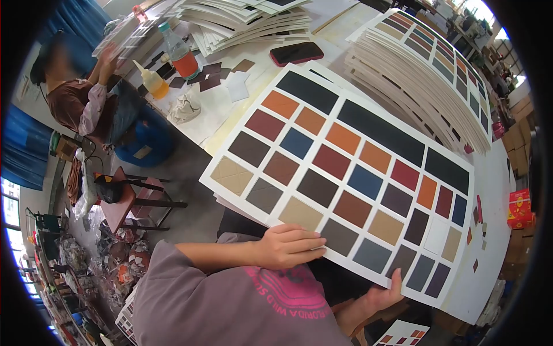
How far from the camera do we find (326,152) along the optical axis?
1.102 ft

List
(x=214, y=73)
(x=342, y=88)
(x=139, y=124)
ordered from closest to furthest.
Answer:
1. (x=342, y=88)
2. (x=214, y=73)
3. (x=139, y=124)

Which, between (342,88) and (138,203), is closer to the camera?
(342,88)

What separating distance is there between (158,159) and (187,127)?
3.040 feet

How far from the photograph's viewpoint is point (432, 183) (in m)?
0.273

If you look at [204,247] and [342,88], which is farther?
[342,88]

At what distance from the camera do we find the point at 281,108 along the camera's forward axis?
1.165 feet

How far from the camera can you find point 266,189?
0.318m

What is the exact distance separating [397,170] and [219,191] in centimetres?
36.5

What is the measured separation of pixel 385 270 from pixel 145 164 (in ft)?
4.945

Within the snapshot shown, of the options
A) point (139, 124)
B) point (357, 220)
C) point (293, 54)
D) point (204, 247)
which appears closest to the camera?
point (357, 220)

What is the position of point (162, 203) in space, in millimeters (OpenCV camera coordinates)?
(-773, 220, 1049)

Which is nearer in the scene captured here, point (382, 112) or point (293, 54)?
point (382, 112)

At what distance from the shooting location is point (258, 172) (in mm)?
324

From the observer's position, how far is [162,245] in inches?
11.00

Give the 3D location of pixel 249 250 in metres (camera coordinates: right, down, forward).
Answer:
(-0.043, 0.146, 0.305)

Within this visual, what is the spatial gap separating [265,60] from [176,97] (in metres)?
0.308

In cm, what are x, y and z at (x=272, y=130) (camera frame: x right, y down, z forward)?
(0.0, -8.2, 34.3)

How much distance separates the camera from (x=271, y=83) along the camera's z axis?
0.373 m

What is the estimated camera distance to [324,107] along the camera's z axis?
363 millimetres

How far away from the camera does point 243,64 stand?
482 millimetres

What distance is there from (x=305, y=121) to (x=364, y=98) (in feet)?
0.595

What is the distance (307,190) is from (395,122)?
28.6 centimetres
